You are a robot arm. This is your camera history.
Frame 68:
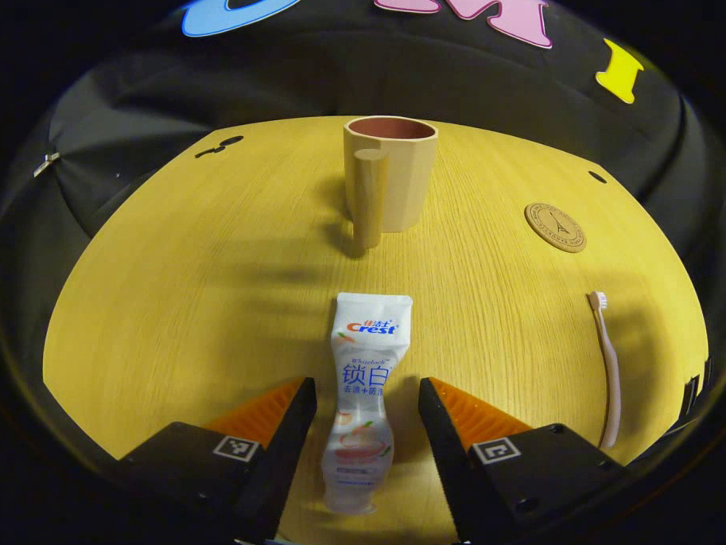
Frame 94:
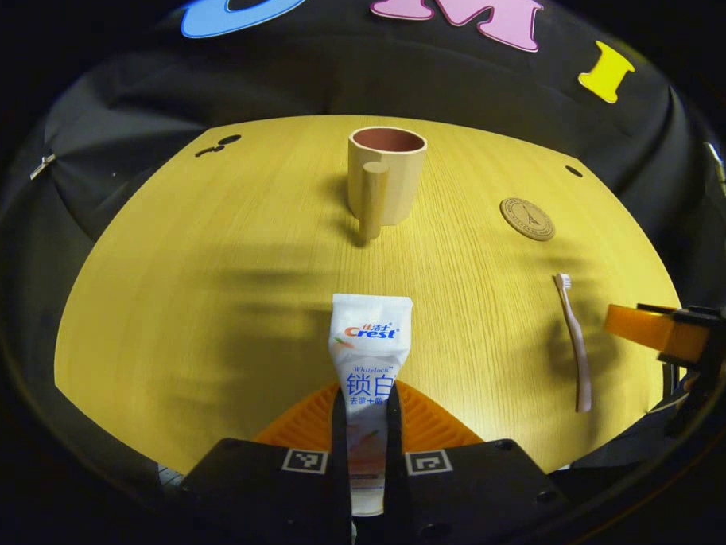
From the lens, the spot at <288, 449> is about 6 cm away.
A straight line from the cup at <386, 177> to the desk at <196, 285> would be 22 cm long.
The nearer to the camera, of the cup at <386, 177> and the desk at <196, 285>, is the cup.
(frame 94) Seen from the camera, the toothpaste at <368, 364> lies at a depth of 13 cm.
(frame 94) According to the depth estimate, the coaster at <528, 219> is 30 cm from the camera.
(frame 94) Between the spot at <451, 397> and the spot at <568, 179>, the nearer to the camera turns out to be the spot at <451, 397>.
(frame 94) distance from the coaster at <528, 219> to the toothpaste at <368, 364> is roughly 33 cm
